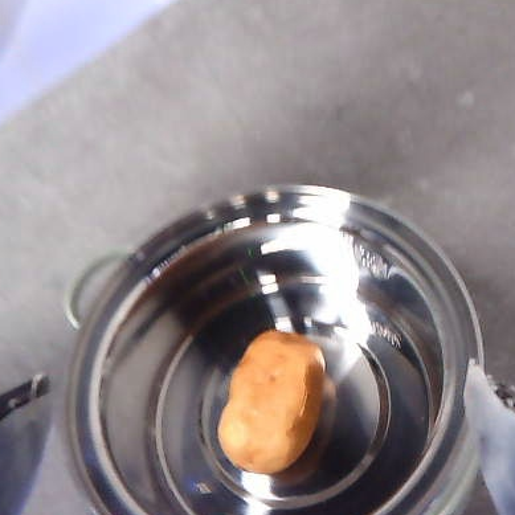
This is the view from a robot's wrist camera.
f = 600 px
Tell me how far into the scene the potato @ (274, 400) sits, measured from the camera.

About 13.9 inches

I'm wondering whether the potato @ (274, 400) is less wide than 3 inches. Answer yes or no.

Yes

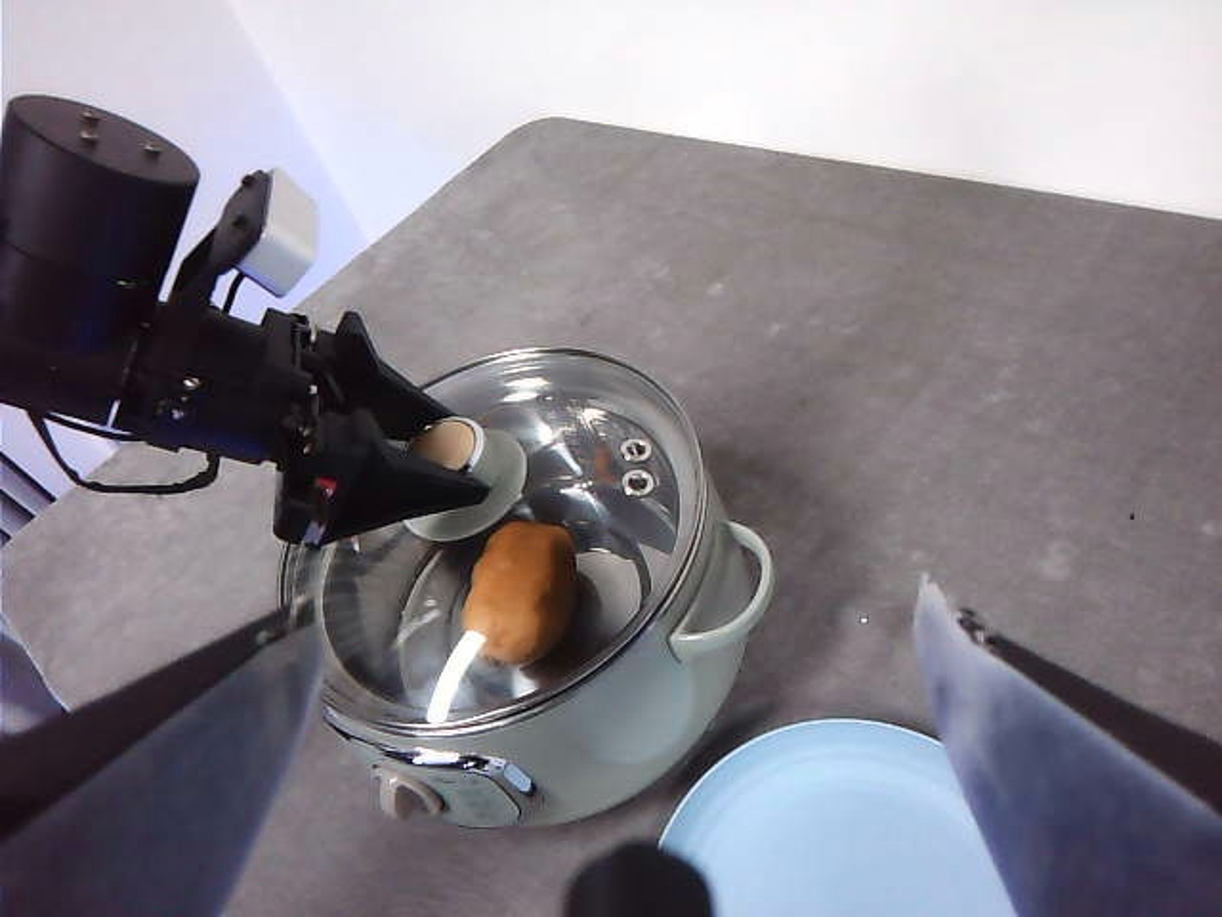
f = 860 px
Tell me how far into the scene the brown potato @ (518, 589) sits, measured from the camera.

About 18.6 inches

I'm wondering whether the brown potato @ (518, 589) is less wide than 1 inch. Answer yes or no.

No

